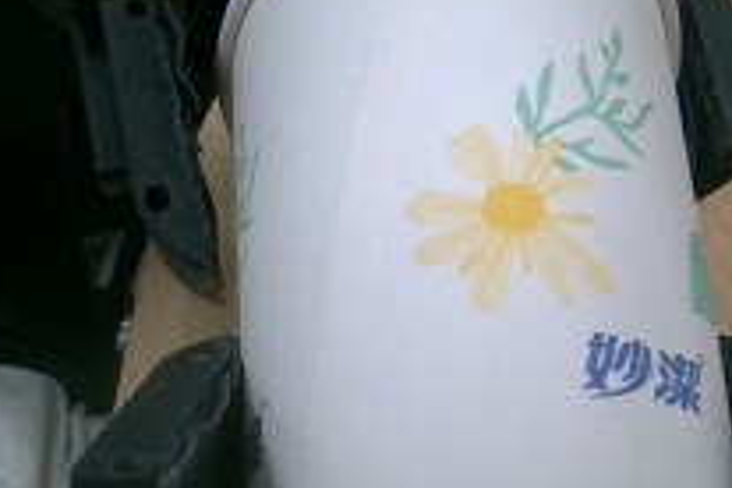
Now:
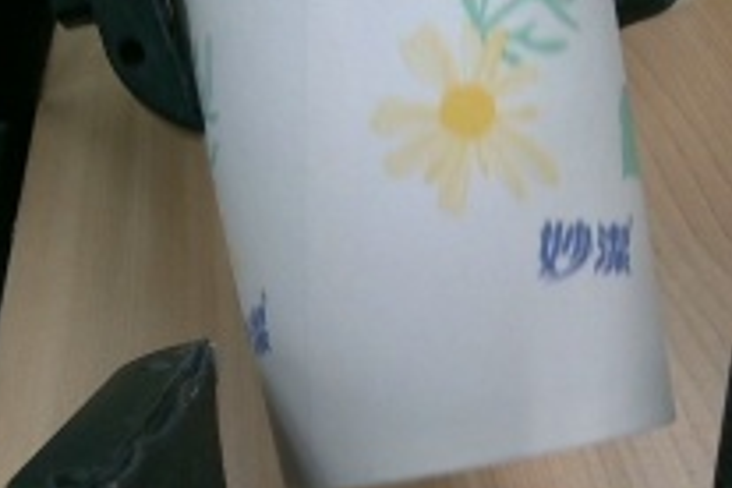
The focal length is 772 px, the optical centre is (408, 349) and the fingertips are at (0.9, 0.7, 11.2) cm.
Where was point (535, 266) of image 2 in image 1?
[581, 377]
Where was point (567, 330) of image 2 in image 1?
[618, 458]
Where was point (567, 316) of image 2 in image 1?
[618, 441]
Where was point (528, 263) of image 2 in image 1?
[573, 372]
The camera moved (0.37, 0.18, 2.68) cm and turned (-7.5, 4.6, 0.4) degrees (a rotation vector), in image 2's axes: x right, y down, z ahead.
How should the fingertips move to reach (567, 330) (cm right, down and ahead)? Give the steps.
Same point in image 1: (618, 458)
Lens distortion: small, but there's too little parallax to triangulate reliably
Depth by eye ≈ 10.1 cm
Right of the camera = (x - centre x) · depth / focal length = (567 - 408) · 10.1 / 772 = 2.1 cm
Down from the camera = (y - centre y) · depth / focal length = (330 - 349) · 10.1 / 772 = -0.2 cm
From the fingertips = (right, down, depth) - fingertips = (2.1, -0.2, 10.1) - (0.9, 0.7, 11.2) = (1.2, -0.9, -1.1) cm
Between the fingers? maybe
